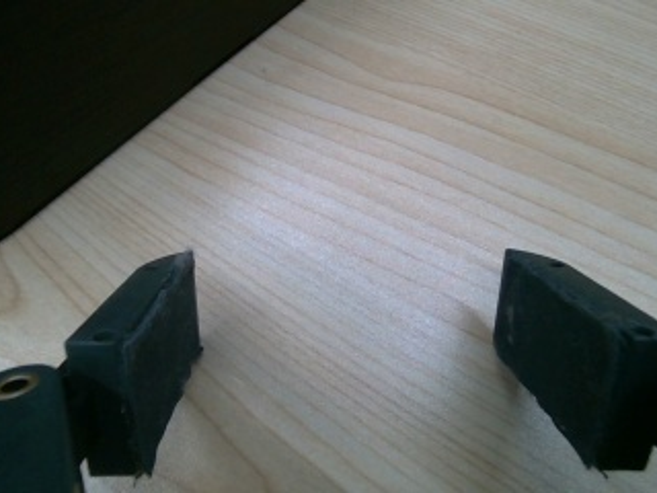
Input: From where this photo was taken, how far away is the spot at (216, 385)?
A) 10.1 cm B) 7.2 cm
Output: A) 10.1 cm
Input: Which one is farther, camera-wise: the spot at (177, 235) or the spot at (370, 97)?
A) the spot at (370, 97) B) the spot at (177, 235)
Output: A) the spot at (370, 97)
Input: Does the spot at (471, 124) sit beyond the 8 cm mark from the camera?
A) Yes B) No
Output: A) Yes
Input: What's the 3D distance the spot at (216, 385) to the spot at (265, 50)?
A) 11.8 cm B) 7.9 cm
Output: A) 11.8 cm
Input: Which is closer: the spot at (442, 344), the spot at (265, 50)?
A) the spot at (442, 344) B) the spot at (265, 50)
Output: A) the spot at (442, 344)
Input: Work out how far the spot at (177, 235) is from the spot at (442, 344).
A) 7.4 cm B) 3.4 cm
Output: A) 7.4 cm
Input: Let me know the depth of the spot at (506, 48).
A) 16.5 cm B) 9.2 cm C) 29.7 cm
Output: A) 16.5 cm
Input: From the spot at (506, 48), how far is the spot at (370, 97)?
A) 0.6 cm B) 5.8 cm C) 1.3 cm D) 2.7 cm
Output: B) 5.8 cm
